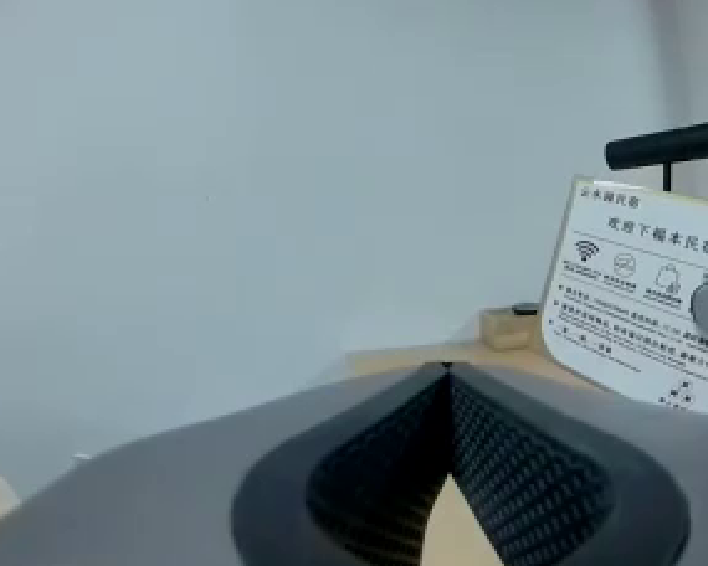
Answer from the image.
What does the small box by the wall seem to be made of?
It seems to be made of light-coloured wood.
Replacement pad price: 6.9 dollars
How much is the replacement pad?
The replacement pad costs 6.9 dollars.
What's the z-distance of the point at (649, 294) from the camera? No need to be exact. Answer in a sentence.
In camera coordinates, the point at (649, 294) has a depth of 17 centimetres.
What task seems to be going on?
Unclear; nothing is being gripped.
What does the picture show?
A dark gripper with textured inner pads points toward a pale wall, with a white printed sign, a small wooden box and a black cylindrical bar on the right.
